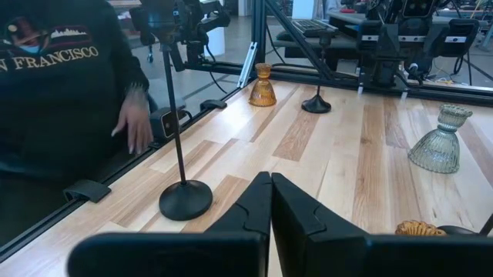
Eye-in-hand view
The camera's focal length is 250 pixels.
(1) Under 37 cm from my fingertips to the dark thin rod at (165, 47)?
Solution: Yes
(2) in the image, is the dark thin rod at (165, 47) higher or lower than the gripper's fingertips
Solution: Higher
